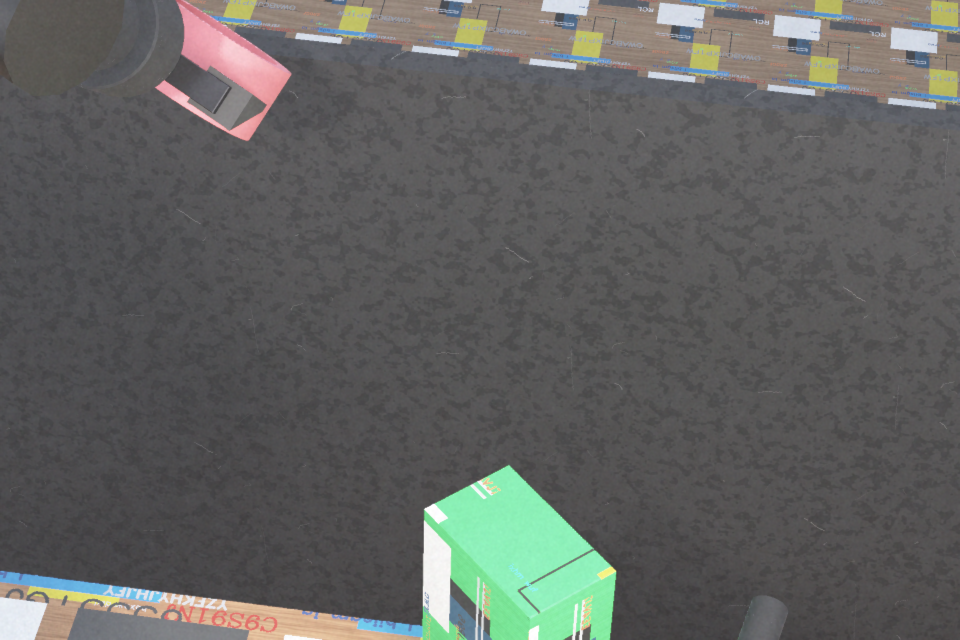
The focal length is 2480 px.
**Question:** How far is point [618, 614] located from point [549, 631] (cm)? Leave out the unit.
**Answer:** 58

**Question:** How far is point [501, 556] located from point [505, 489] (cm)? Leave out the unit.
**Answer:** 5

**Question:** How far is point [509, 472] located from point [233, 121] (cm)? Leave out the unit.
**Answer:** 26

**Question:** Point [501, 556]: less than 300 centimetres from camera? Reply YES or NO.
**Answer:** YES.

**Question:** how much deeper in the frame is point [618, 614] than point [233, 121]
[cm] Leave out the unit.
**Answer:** 60

